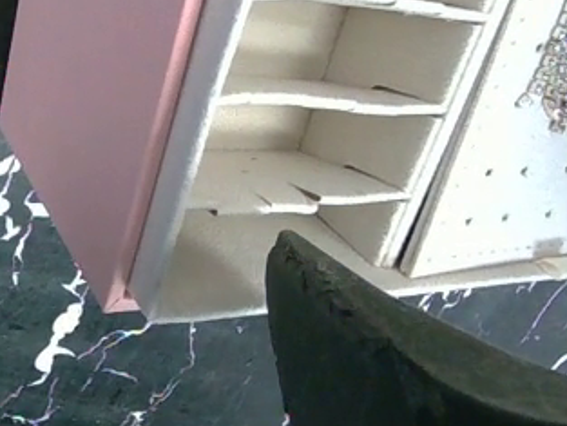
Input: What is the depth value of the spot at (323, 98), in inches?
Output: Around 5.8 in.
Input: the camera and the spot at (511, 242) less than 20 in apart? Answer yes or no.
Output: Yes
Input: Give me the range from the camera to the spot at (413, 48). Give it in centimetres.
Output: Roughly 16.8 cm.
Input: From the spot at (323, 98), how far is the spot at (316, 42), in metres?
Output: My estimate is 0.039 m.
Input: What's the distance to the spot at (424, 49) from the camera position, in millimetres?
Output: About 166 mm from the camera.
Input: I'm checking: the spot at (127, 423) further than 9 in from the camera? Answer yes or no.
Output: Yes
